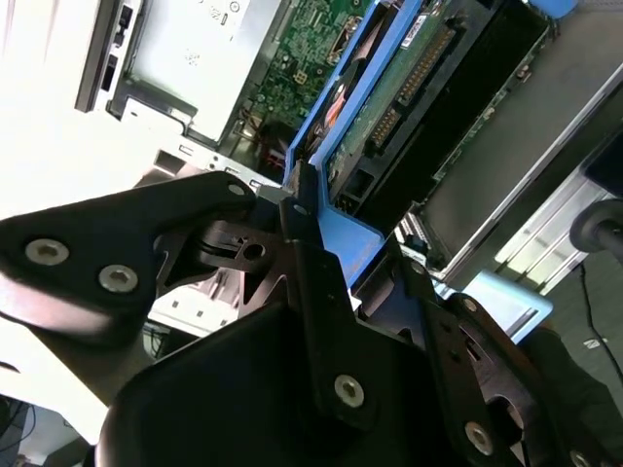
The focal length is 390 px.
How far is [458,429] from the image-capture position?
70mm

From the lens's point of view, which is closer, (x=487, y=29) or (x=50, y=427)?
(x=487, y=29)

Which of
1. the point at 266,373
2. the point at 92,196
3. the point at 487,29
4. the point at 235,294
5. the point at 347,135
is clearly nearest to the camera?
the point at 266,373

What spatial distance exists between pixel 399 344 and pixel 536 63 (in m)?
0.431

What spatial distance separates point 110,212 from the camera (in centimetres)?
8.2

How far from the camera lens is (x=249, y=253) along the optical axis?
0.111 meters

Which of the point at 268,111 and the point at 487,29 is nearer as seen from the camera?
the point at 487,29

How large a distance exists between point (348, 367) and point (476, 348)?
2.24 inches

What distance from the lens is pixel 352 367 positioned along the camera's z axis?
7.3cm

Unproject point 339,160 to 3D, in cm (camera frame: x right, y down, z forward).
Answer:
(1.1, -2.8, 15.3)

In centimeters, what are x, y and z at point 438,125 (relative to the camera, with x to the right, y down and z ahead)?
(4.3, -3.5, 12.8)

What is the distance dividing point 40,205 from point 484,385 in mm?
573

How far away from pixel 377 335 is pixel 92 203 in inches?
2.67

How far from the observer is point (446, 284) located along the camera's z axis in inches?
14.31

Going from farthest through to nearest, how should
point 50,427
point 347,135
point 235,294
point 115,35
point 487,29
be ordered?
point 50,427 > point 235,294 > point 115,35 > point 347,135 > point 487,29

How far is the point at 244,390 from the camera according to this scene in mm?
65

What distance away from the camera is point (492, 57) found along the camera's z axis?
118mm

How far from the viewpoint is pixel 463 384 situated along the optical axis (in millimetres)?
82

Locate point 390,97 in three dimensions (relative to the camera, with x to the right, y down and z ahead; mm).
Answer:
(27, -45, 129)

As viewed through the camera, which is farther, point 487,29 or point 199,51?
point 199,51

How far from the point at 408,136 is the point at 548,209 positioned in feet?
1.586

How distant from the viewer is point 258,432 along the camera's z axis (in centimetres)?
6.0

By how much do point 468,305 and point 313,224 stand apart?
5.5cm
